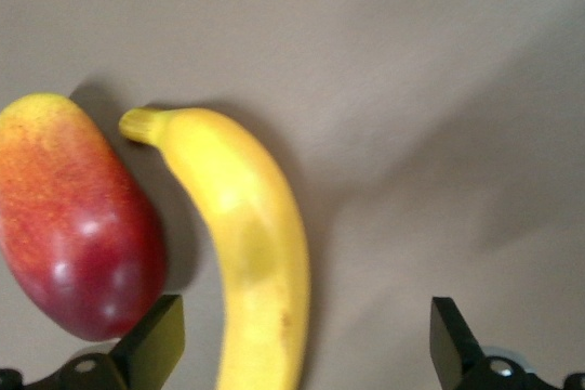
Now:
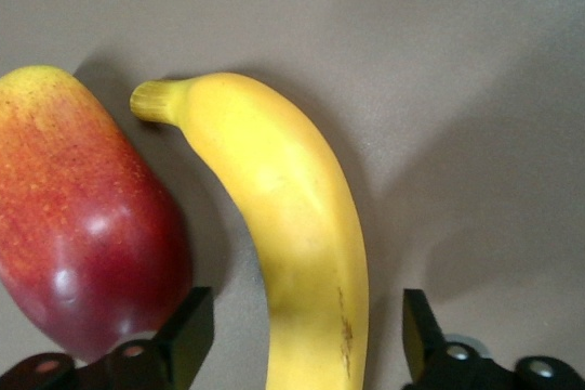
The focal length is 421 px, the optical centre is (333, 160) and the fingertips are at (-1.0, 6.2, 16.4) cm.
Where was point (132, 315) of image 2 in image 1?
[117, 301]
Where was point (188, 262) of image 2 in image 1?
[164, 258]
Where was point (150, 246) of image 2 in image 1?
[133, 246]
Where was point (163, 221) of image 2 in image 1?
[145, 226]
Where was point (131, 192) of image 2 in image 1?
[119, 202]
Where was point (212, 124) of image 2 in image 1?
[186, 151]
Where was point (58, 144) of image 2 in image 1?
[61, 162]
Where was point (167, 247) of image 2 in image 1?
[146, 247]
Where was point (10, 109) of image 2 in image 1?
[21, 132]
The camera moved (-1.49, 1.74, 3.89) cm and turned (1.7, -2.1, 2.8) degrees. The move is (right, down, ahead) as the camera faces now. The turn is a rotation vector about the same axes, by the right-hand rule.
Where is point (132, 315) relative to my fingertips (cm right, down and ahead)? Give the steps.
Same point in image 1: (117, 301)
Lens distortion: small
With the camera's turn undone = (117, 301) rotated by (-1.7, 2.1, -2.8) degrees = (141, 322)
Shift in x = 141 − 132 = 9 px, too small to triangulate
Depth ≈ 14.7 cm
Right of the camera = (x − centre x) × depth ÷ focal length = (132 − 333) × 14.7 ÷ 421 = -7.0 cm
Down from the camera = (y − centre y) × depth ÷ focal length = (315 − 160) × 14.7 ÷ 421 = 5.4 cm
From the fingertips = (right, down, depth) − fingertips = (-7.0, 5.4, 14.7) − (-1.0, 6.2, 16.4) = (-6.0, -0.8, -1.7) cm
Would closing now pinch that exact spot? no
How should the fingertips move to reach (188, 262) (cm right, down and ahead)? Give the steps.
Same point in image 1: (164, 258)
Lens distortion: small
With the camera's turn undone = (164, 258) rotated by (-1.7, 2.1, -2.8) degrees = (186, 278)
Shift in y = 278 − 262 = 16 px
Pixels from centre = 278 − 160 = 118 px
Depth = (focal length × move down − pixels from centre × move ahead) ÷ shift = (421 × 1.74 − 118 × 3.89) ÷ 16 = (732.54 − 459.02) ÷ 16 = 273.52 ÷ 16 = 17.1 cm
Right of the camera = (x − centre x) × depth ÷ focal length = (188 − 333) × 17.1 ÷ 421 = -5.9 cm
Down from the camera = (y − centre y) × depth ÷ focal length = (262 − 160) × 17.1 ÷ 421 = 4.1 cm
From the fingertips = (right, down, depth) − fingertips = (-5.9, 4.1, 17.1) − (-1.0, 6.2, 16.4) = (-4.9, -2.1, 0.7) cm
Would closing now pinch that exact spot? no
